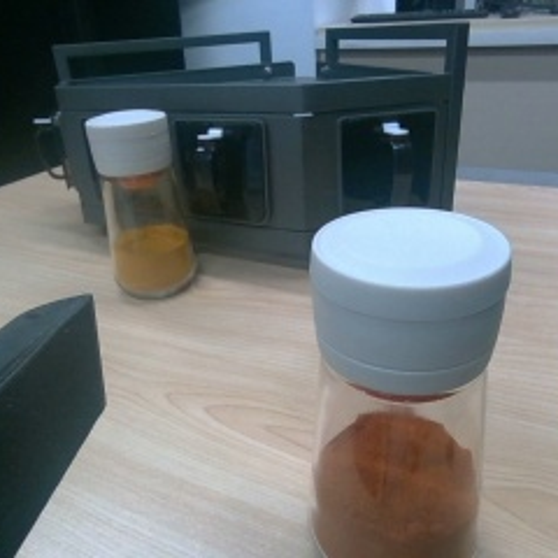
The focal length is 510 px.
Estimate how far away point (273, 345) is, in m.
0.36
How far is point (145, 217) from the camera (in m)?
0.40
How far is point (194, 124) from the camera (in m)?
0.44
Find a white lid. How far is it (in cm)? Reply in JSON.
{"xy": [408, 261], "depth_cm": 14.1}
